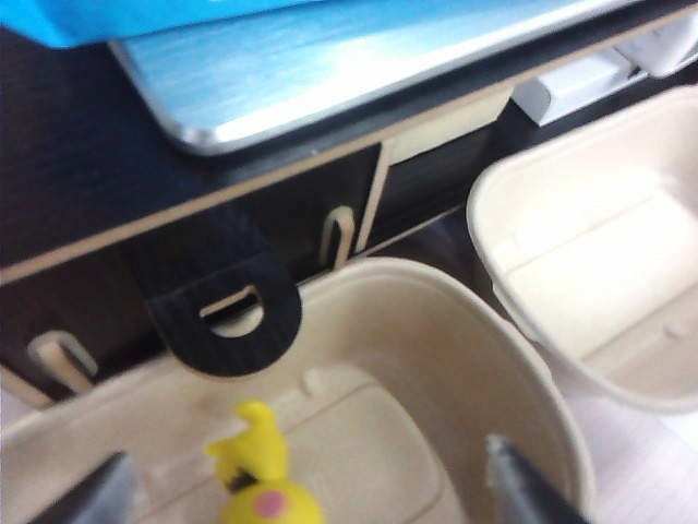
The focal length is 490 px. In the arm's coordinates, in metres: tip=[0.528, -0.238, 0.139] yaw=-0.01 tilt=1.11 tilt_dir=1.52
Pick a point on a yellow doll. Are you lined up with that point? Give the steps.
Yellow doll: at (261, 480)
Going straight down, the gripper lands at: (302, 509)
Error right in the picture ≈ -0.013 m
Error up in the picture ≈ 0.008 m
Picture right, in the arm's axes = (cos(yaw), sin(yaw)) = (cos(-0.01), sin(-0.01)) = (1.000, -0.010)
Picture up, in the arm's axes = (-sin(yaw), cos(yaw)) = (0.010, 1.000)
Move = error right × picture right + error up × picture up = -0.013 × (1.000, -0.010) + 0.008 × (0.010, 1.000) = (-0.013, 0.008) m
New position = tip + move = (0.528, -0.238) + (-0.013, 0.008) = (0.515, -0.230) m
Distance to move = √((-0.013)² + 0.008²) = 0.015 m
Lined up (within 0.02 m)? 0.015 < 0.02, so yes
